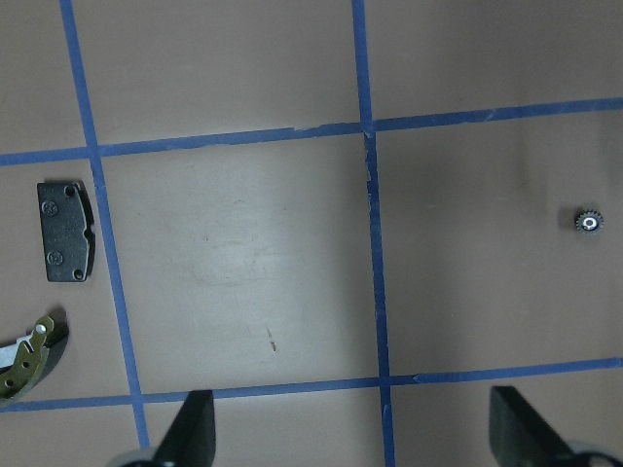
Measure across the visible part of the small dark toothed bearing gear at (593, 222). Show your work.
Real size: about 2.4 cm
Edges: (575, 222), (604, 222)
Apparent size = 604 - 575 = 29 px
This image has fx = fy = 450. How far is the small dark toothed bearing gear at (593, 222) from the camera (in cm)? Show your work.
Depth = focal length * real size / apparent size = 450 * 2.4 / 29 = 37.2 cm
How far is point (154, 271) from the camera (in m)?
0.415
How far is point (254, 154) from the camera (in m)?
0.392
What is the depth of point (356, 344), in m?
0.425
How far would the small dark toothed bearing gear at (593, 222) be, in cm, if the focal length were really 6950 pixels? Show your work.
Depth = focal length * real size / apparent size = 6950 * 2.4 / 29 = 575.2 cm
